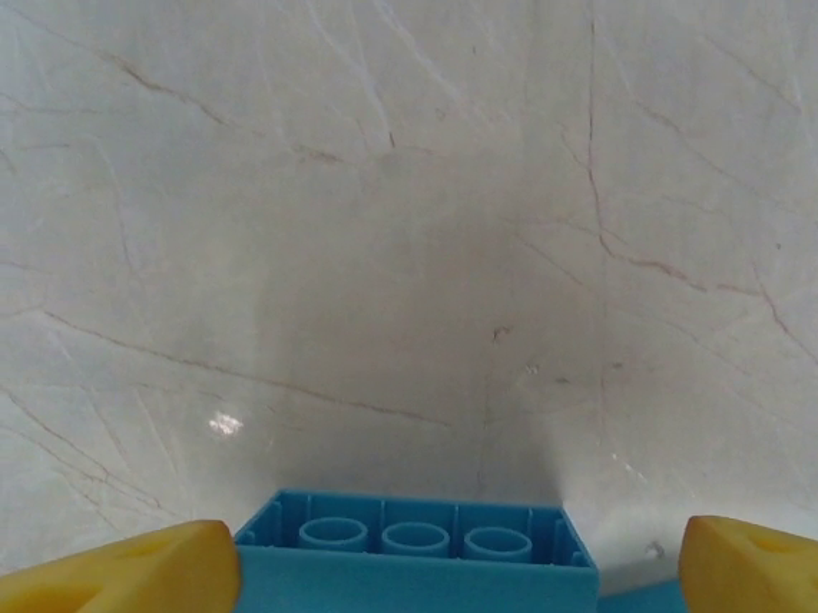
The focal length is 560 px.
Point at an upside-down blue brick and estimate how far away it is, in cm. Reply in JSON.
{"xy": [416, 600], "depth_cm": 9.3}
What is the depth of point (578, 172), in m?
0.112
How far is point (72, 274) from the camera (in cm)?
11.7
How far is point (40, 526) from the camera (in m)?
0.127
